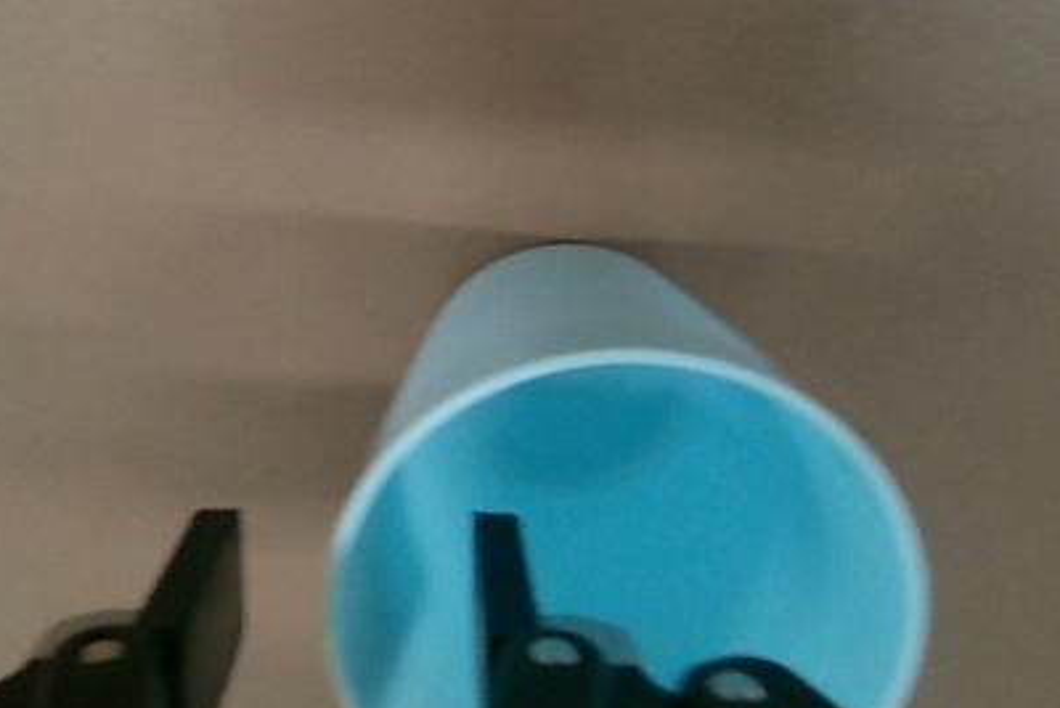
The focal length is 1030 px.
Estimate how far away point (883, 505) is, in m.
0.132
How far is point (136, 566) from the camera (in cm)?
22.7
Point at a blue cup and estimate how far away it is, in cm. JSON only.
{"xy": [706, 515], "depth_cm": 19.4}
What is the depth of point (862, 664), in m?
0.141
